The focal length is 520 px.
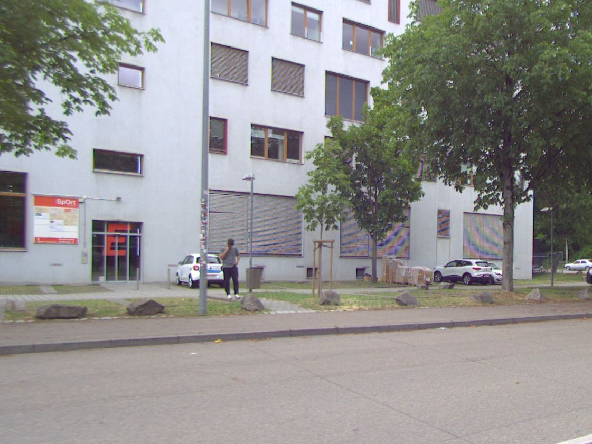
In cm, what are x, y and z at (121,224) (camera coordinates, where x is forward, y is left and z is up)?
(2736, 866, -18)

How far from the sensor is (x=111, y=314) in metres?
10.7

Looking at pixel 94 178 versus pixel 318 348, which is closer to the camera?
pixel 318 348

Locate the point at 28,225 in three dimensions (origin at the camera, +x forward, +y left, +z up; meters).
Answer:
(25.41, 12.08, -0.20)

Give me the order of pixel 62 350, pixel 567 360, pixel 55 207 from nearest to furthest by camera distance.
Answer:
pixel 567 360 < pixel 62 350 < pixel 55 207

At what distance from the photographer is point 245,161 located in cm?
3037

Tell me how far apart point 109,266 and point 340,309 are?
22.7 meters

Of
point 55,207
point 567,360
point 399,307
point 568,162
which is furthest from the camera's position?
point 55,207

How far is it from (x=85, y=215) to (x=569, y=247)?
63209 millimetres

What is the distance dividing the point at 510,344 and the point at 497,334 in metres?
1.21

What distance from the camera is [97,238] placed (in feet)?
103

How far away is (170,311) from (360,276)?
23377 millimetres

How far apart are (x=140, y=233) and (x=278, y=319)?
18.8 metres

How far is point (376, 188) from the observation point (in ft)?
99.2

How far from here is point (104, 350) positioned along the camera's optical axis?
771cm

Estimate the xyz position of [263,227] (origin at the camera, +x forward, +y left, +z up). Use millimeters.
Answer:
(30737, 1792, -307)

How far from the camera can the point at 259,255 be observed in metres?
30.4

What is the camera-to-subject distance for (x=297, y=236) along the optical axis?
3166cm

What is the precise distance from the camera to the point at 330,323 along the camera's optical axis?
9890 millimetres

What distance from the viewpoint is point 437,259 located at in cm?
3663

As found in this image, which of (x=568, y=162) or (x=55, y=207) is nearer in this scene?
(x=568, y=162)

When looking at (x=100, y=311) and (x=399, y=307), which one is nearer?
(x=100, y=311)

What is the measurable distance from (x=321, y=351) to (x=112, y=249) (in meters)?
21.7
